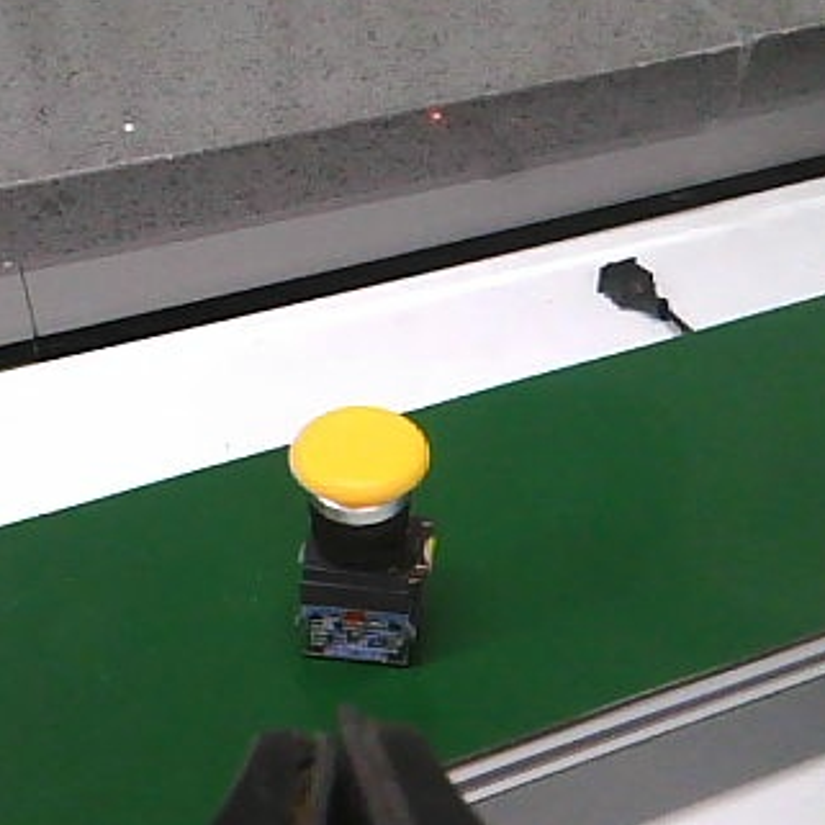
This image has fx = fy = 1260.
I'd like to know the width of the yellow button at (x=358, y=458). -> 0.037 m.
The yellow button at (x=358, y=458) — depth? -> 0.331 m.
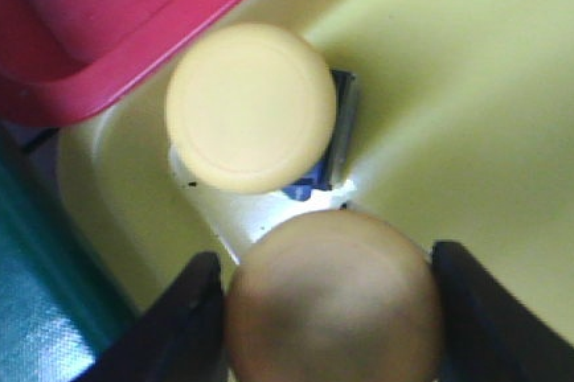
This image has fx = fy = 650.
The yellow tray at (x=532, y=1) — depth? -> 0.212 m.
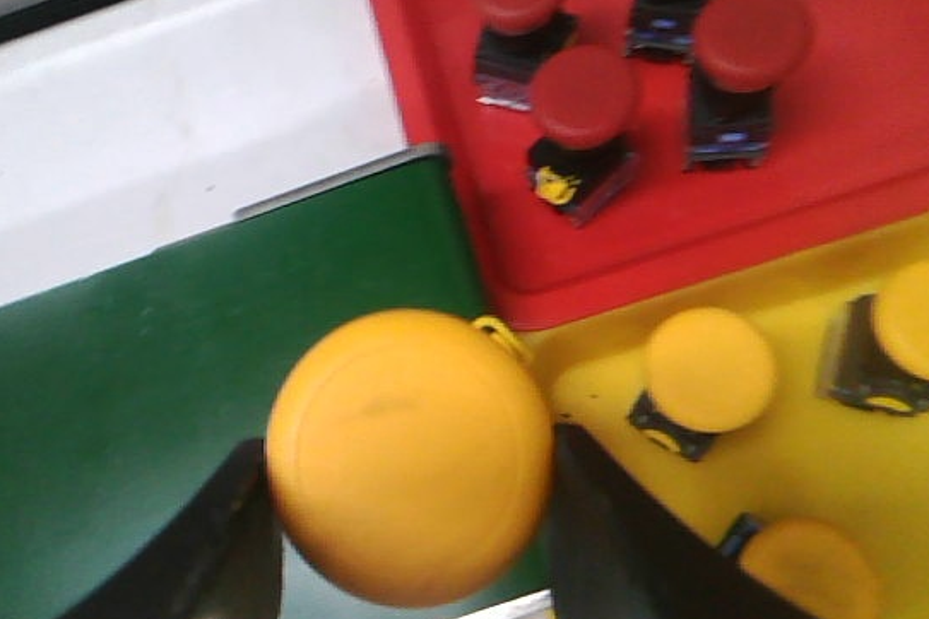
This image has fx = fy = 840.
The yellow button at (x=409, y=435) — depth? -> 0.104 m.
